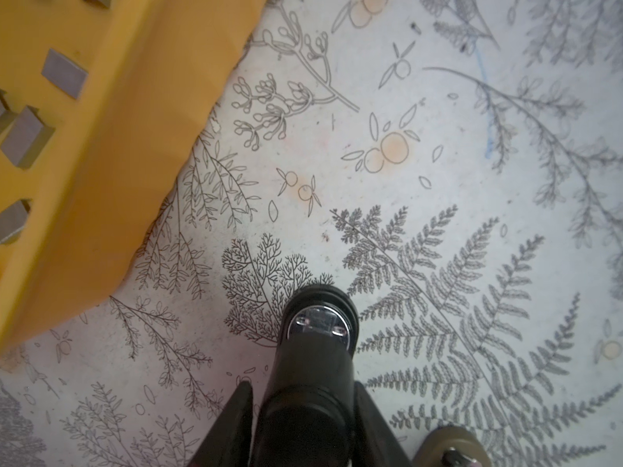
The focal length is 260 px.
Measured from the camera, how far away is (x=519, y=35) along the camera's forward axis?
111 mm

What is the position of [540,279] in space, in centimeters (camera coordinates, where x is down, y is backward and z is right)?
(1.9, -11.7, 10.0)

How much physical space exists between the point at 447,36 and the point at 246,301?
14.2 cm

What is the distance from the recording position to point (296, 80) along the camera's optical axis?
0.395 feet

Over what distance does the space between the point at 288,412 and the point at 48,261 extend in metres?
0.080

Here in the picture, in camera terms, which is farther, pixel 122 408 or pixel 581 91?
pixel 122 408

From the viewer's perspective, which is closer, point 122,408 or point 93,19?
point 93,19

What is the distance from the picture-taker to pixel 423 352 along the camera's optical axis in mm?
125

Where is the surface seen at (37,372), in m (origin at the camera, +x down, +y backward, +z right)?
(0.078, -0.148, -0.166)

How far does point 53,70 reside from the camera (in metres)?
0.121

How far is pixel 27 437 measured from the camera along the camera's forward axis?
15.3 centimetres

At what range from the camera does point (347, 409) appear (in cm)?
7.1

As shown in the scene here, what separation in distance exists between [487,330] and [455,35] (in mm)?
120

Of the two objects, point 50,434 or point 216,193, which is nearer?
point 216,193

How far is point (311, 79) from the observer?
12.0 cm

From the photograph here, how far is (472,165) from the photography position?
0.116m

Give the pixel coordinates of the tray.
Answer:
(122, 122)

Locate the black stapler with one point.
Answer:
(315, 355)

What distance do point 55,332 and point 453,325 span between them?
0.217 m
